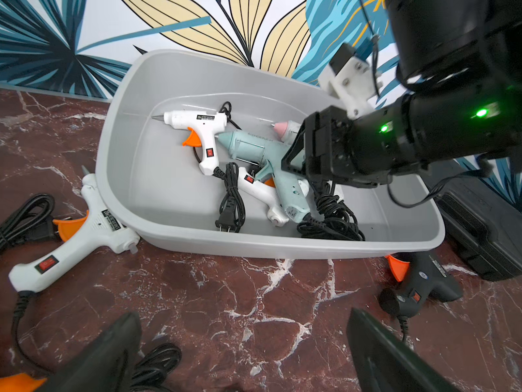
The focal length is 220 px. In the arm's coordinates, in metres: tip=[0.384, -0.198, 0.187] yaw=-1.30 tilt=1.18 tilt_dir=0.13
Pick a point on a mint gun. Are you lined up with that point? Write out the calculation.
Mint gun: at (257, 145)
Going straight down, the gripper lands at: (189, 356)
Gap right in the image ≈ 0.060 m
Gap up in the image ≈ 0.261 m
Image right, in the arm's axes = (cos(yaw), sin(yaw)) = (cos(-1.30), sin(-1.30)) = (0.267, -0.964)
Image up, in the arm's axes = (-sin(yaw), cos(yaw)) = (0.964, 0.267)
Move = gap right × image right + gap up × image up = 0.060 × (0.267, -0.964) + 0.261 × (0.964, 0.267) = (0.268, 0.012) m
Goal = tip + move = (0.384, -0.198) + (0.268, 0.012) = (0.652, -0.186) m
Length of the move = √(0.268² + 0.012²) = 0.268 m
Lined up (within 0.02 m)? 0.268 ≥ 0.02, so no
